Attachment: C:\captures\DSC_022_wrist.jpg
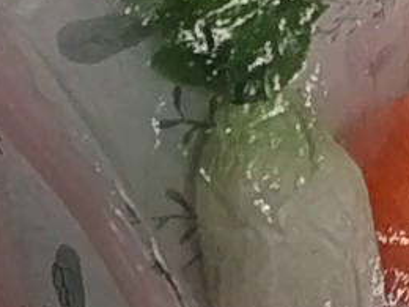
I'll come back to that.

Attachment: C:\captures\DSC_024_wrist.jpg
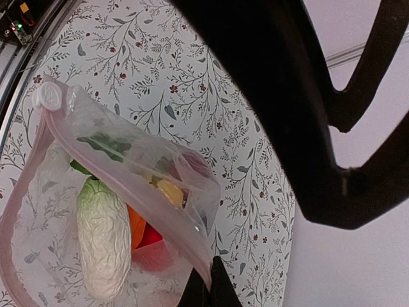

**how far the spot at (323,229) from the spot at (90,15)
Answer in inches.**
Approximately 29.9 inches.

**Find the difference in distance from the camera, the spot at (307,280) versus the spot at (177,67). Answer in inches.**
Approximately 3.2 inches.

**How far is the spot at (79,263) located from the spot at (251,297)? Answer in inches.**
Approximately 16.0 inches.

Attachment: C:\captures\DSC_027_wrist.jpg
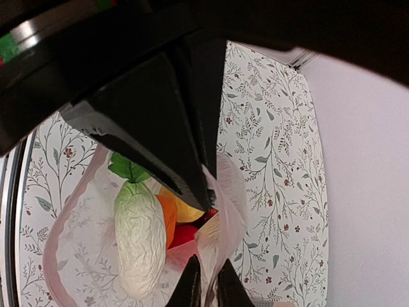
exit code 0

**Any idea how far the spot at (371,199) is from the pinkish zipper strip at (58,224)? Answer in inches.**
Approximately 26.3 inches.

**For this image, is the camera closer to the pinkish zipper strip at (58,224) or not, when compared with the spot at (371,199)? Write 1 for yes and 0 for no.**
1

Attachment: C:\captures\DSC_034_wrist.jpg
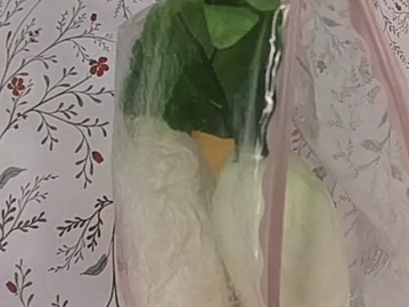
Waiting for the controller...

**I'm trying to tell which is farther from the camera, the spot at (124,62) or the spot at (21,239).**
The spot at (124,62).

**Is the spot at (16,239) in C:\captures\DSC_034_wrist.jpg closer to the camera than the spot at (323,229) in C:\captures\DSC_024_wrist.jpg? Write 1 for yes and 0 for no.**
1

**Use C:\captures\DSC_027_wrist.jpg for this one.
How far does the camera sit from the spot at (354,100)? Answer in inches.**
Approximately 20.0 inches.

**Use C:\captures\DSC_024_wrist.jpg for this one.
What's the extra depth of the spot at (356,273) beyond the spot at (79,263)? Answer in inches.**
Approximately 6.0 inches.

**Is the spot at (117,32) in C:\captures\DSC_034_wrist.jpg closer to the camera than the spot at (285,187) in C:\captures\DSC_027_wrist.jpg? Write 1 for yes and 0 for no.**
1

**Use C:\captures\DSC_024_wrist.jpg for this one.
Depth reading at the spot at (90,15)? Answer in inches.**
Approximately 12.6 inches.

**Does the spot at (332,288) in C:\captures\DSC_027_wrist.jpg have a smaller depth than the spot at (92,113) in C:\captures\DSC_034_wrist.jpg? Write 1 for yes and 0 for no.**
0

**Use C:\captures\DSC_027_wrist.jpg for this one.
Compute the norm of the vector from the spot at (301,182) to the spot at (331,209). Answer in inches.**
Approximately 5.8 inches.

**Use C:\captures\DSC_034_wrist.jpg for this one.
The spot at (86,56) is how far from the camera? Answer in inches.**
Approximately 13.3 inches.

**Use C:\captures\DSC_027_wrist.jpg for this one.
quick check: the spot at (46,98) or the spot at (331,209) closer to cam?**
The spot at (46,98).

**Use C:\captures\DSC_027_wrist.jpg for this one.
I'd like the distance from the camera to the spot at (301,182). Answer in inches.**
Approximately 20.4 inches.

